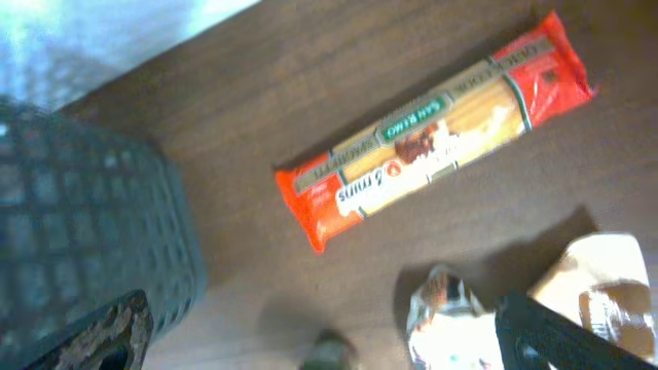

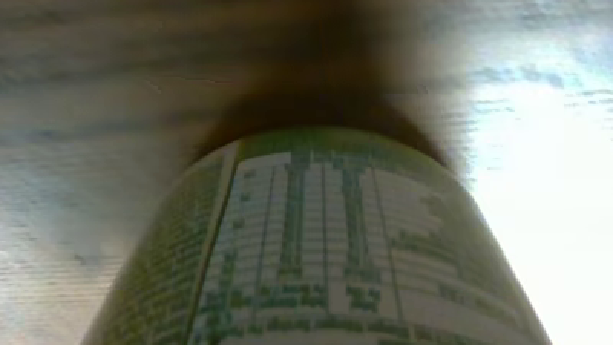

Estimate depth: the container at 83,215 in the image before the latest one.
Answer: Approximately 267 mm
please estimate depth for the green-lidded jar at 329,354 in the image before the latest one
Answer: Approximately 337 mm
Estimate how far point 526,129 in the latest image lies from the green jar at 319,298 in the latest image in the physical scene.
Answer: Approximately 56 mm
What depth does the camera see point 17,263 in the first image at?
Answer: Approximately 207 mm
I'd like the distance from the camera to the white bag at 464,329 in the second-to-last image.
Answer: Approximately 303 mm
